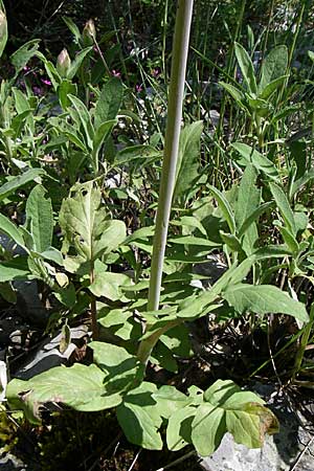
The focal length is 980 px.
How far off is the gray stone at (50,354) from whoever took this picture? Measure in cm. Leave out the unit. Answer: 123.7
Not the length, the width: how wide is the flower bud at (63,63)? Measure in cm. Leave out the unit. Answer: 1.8
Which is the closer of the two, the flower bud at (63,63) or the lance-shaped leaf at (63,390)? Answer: lance-shaped leaf
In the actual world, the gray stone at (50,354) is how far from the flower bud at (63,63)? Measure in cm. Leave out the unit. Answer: 37.4
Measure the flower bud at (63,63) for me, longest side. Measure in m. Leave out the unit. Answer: 0.037
